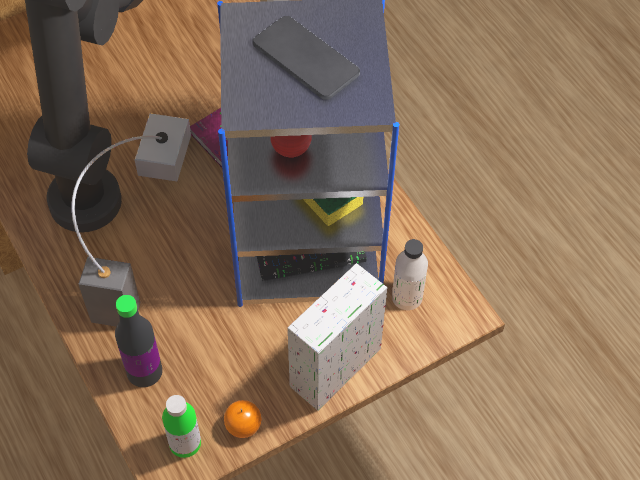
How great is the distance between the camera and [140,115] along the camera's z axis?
2.244 metres

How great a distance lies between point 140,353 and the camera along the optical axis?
1.835 m

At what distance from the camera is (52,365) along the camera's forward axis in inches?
114.14

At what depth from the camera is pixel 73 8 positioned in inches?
67.91

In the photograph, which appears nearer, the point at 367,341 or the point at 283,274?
the point at 367,341

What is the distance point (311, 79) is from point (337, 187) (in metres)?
0.184

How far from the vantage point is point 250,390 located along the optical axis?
193.4 centimetres

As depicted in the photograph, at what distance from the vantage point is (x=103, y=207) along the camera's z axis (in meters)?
2.087

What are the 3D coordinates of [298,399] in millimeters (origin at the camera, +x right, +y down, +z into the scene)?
(-36, 263, 1925)

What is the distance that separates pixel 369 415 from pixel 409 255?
102.3 centimetres

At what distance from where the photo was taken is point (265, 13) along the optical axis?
68.00 inches

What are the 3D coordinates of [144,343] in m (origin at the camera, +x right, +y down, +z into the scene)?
(-0.274, 0.162, 1.821)

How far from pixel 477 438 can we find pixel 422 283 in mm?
959

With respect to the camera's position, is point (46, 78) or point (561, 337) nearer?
point (46, 78)

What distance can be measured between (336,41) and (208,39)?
70.6 cm

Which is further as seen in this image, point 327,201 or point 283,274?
point 283,274

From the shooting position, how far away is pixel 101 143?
1.979 m

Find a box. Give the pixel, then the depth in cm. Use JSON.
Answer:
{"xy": [336, 336], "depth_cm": 175.5}
